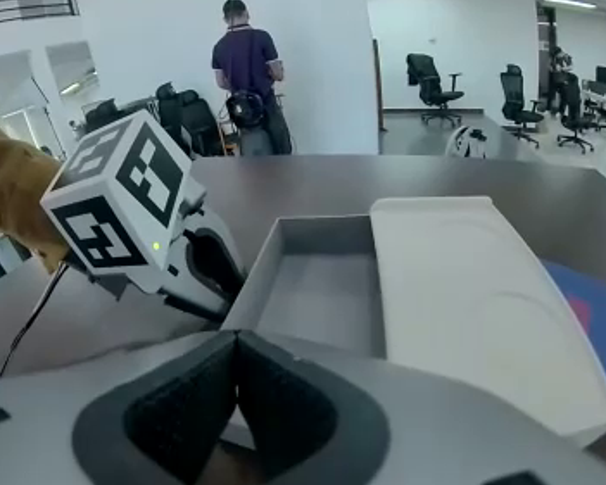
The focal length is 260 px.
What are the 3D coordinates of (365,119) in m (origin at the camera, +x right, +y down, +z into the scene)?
(0.650, -1.179, 2.446)

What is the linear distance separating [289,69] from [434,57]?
3.11m

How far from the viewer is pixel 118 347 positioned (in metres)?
0.24

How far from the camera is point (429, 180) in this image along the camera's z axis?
1.711ft

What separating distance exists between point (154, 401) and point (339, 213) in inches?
16.38

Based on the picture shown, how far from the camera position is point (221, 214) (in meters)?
0.48

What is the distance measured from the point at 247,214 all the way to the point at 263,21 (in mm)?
2597

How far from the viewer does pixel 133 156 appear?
12.8 centimetres

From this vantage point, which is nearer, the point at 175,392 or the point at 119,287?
the point at 175,392

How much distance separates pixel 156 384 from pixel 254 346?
1.62 inches

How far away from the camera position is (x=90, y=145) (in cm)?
13.4

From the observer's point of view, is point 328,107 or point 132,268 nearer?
point 132,268

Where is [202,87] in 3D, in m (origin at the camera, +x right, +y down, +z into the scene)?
(-1.092, -1.791, 2.523)

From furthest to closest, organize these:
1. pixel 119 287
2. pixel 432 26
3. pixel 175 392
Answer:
pixel 432 26 > pixel 119 287 > pixel 175 392

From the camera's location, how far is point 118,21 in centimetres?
210.4

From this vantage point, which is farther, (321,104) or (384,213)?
(321,104)

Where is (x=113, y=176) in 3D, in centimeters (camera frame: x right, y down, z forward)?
(-9.9, -3.3, 11.1)

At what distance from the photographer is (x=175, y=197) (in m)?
0.16

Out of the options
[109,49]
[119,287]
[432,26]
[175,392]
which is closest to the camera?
[175,392]

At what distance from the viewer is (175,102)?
7.632 feet

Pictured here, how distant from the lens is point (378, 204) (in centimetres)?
30.4

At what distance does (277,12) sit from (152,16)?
159.1cm

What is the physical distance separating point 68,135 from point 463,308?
168.21 inches
